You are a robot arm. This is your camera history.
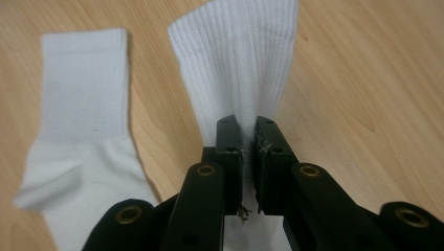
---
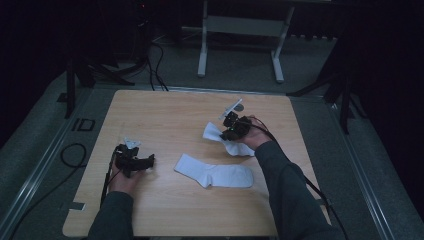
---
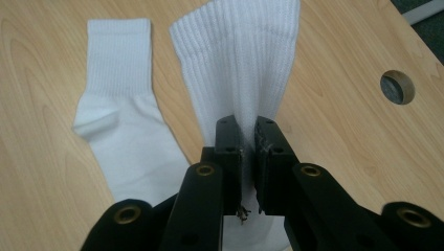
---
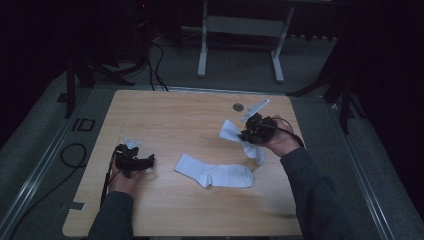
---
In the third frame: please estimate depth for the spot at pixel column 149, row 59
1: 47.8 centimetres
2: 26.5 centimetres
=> 2
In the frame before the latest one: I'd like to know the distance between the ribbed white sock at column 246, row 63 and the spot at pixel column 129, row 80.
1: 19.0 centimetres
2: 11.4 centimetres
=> 1
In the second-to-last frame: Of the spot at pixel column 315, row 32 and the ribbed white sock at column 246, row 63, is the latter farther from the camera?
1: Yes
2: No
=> 2
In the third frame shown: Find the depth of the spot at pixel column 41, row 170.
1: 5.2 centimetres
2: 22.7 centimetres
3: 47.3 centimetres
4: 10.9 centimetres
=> 2
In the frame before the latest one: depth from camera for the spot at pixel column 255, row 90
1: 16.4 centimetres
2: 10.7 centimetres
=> 2
